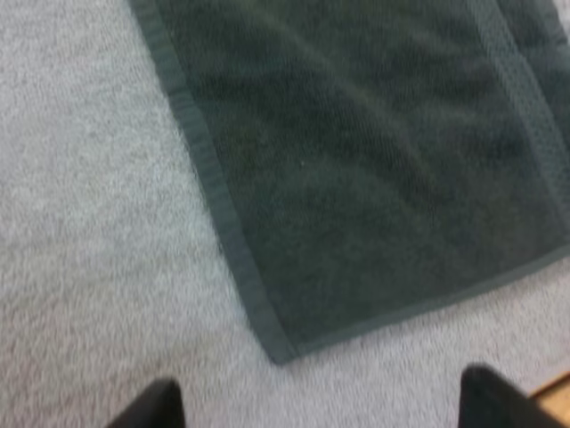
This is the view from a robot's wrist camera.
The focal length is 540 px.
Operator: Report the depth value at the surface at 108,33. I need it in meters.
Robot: Depth: 0.302 meters.
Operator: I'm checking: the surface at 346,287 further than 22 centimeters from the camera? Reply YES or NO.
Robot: YES.
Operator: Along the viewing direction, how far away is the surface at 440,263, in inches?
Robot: The depth is 13.0 inches.
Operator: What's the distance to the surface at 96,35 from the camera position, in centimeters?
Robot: Roughly 30.0 centimeters.
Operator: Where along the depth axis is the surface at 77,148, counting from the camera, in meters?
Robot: Maybe 0.289 meters.
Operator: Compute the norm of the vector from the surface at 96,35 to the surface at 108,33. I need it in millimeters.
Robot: It's about 6 millimeters.
